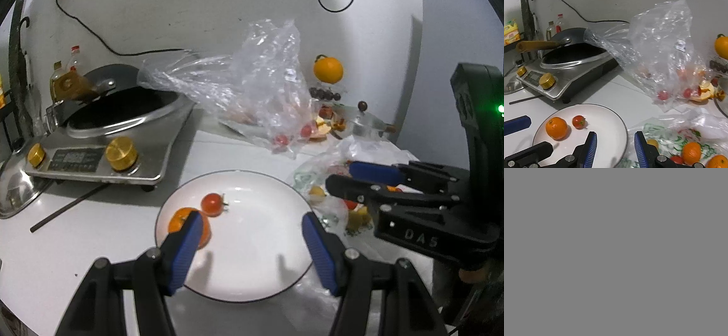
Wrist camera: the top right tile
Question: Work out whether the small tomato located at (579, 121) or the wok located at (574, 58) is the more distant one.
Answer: the wok

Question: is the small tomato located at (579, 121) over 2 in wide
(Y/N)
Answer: N

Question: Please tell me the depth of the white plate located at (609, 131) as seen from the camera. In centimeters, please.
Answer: about 23.7 cm

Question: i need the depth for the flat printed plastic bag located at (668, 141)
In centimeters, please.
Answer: about 21.5 cm

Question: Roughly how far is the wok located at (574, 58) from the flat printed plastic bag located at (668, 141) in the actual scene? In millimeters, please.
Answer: about 338 mm

